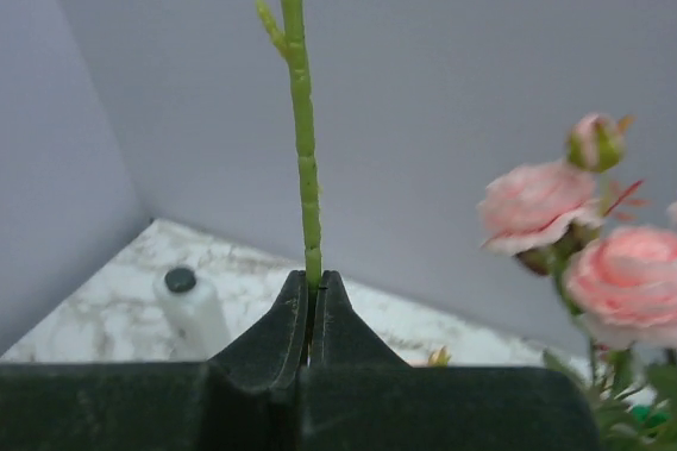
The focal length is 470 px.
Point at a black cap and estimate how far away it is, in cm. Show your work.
Position in the image: (181, 279)
Edges: (164, 280), (195, 280)
Size in the image = 195 - 164 = 31 px
Actual size ~ 3.6 cm
Depth = focal length * actual size / size in the image = 470 * 3.6 / 31 = 54.6 cm
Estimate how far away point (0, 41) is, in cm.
61.6
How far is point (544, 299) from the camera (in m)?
0.62
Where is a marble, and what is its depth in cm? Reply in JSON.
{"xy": [112, 320], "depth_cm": 73.0}
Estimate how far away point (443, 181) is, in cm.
57.9
